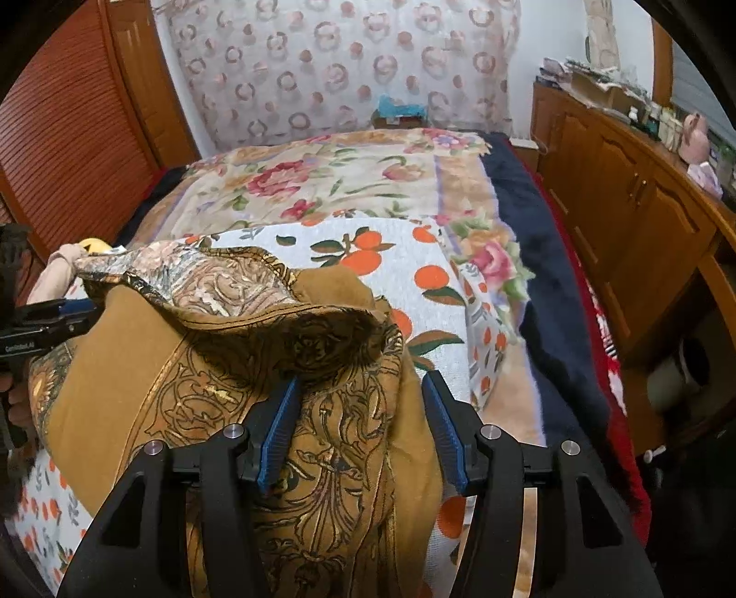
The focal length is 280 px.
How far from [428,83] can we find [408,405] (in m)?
1.899

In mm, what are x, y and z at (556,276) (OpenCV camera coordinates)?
(398, -57, 475)

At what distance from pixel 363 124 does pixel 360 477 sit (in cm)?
197.9

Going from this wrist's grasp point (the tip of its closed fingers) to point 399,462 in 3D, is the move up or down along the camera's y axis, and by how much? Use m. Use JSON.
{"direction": "down", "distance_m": 0.018}

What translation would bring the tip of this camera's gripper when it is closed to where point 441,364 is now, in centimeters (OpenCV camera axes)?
(3.8, -0.8, 0.0)

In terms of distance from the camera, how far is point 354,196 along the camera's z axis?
0.747 m

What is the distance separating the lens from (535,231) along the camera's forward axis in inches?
22.00

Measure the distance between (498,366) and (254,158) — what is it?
4.092ft

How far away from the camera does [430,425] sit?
0.096m

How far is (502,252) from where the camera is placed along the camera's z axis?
521 millimetres

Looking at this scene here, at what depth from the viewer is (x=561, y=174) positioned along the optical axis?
3.833ft

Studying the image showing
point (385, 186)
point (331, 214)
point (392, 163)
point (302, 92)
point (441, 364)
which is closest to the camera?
point (441, 364)

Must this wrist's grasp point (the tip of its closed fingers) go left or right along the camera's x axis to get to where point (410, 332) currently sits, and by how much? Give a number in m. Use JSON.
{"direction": "right", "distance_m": 0.024}

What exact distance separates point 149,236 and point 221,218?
0.999 ft

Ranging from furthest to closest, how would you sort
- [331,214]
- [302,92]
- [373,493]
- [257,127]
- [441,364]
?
[257,127] → [302,92] → [331,214] → [441,364] → [373,493]

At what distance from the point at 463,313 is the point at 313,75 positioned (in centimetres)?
193.3

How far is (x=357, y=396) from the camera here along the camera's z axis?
0.101m

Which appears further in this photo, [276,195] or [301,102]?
[301,102]

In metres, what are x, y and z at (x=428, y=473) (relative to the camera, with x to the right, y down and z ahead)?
(0.024, 0.058, 0.084)

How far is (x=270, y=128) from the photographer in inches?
65.45

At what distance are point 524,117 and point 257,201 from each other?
5.785 feet

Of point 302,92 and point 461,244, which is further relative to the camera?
point 302,92

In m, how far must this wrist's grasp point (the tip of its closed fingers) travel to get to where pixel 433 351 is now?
0.038

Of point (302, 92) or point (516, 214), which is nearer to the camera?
point (516, 214)

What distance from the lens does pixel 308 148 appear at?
1057 millimetres

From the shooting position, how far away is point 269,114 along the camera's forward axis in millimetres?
1576

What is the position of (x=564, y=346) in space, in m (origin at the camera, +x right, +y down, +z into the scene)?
(0.337, 0.069, 0.378)
